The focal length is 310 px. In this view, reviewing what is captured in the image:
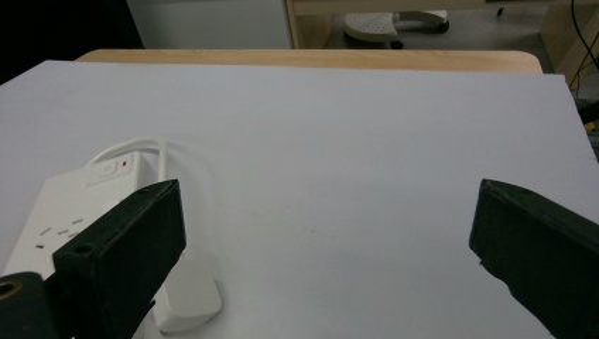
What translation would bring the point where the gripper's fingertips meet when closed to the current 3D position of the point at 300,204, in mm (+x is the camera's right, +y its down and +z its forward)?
(-8, 21, 127)

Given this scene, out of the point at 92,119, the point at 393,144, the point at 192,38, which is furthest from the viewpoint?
the point at 192,38

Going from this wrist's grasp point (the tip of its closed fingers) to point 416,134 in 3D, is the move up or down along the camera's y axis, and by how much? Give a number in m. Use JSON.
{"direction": "up", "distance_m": 0.037}

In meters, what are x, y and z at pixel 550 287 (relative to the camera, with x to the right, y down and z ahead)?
(0.055, 0.026, 0.066)

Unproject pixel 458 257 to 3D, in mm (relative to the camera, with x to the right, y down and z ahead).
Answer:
(99, 55, 189)

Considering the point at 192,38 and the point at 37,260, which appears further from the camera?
the point at 192,38

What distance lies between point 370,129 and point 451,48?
156.4cm

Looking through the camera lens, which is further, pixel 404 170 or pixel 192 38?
pixel 192 38

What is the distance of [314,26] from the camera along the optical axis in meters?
1.617

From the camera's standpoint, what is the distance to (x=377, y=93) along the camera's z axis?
13.04 inches

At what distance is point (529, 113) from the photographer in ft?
0.896

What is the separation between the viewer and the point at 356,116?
0.307 metres

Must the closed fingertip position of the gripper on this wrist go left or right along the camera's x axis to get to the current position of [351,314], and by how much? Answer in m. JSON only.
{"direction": "right", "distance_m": 0.021}

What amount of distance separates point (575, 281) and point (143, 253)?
93 millimetres

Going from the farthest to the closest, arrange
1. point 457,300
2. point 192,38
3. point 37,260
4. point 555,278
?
point 192,38, point 37,260, point 457,300, point 555,278

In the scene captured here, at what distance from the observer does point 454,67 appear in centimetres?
37.2

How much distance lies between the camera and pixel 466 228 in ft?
0.663

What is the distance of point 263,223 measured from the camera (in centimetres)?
23.1

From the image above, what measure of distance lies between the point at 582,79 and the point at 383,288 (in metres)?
1.620

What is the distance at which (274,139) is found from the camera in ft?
0.990

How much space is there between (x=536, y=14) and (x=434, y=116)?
2.008 meters

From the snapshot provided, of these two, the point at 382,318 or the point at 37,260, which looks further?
the point at 37,260

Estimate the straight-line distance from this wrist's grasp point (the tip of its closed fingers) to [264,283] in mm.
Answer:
113

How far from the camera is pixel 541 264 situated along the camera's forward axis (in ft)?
0.223

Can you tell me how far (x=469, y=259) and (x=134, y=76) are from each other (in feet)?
1.602

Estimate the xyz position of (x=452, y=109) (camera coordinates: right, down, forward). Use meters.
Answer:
(0.147, -0.057, 0.293)

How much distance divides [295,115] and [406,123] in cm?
11.1
